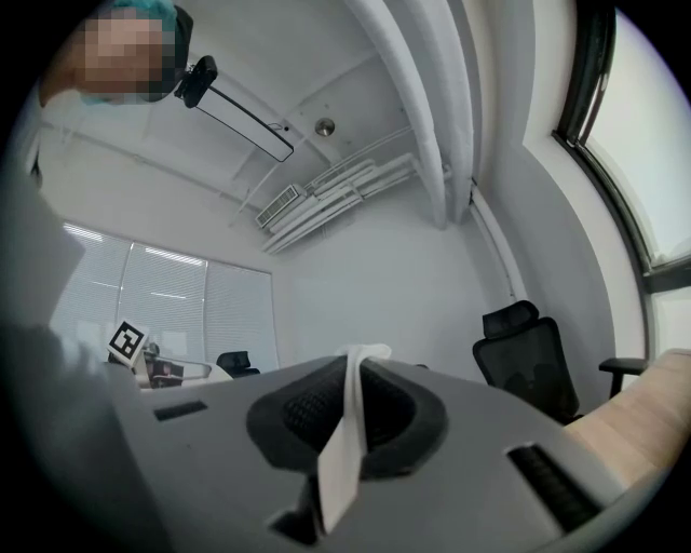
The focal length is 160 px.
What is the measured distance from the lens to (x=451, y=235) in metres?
1.675

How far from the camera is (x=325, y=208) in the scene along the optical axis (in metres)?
2.308

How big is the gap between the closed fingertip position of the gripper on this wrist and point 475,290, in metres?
1.890

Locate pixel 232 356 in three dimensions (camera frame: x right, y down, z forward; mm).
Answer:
(-1136, 807, 1286)

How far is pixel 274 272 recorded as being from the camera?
2.924 metres

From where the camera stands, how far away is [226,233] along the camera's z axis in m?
2.334

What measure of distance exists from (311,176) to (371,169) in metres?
1.165

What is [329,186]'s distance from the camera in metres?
2.096

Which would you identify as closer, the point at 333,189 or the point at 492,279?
the point at 492,279

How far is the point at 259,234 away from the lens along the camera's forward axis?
2.902 meters

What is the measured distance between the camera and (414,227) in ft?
6.335

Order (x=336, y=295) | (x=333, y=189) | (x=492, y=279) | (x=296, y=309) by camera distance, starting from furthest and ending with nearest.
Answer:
(x=296, y=309) → (x=336, y=295) → (x=333, y=189) → (x=492, y=279)

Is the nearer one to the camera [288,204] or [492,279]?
[492,279]

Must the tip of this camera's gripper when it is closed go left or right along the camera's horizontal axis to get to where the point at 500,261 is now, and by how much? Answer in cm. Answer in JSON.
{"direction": "right", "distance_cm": 126.9}

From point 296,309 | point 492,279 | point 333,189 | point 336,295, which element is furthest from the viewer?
point 296,309

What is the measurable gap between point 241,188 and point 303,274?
6.162 ft

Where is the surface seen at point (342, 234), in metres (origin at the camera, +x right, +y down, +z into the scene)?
(-0.104, -0.618, 2.518)

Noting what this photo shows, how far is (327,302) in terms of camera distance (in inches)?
94.70

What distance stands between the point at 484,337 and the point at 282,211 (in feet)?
9.831

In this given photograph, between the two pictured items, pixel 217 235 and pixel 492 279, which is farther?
pixel 217 235

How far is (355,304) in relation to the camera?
2160 mm

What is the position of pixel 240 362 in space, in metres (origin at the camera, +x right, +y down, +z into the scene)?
(-1.040, 0.841, 1.270)

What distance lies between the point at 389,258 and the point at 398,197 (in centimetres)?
91.4

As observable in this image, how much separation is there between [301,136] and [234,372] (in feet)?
9.292

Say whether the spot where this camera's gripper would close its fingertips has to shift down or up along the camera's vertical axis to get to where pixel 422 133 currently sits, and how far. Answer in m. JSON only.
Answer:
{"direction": "up", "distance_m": 0.825}

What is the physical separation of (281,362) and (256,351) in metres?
0.463

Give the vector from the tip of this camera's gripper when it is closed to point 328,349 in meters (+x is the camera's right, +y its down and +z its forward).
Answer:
(-0.294, 1.046, 2.134)
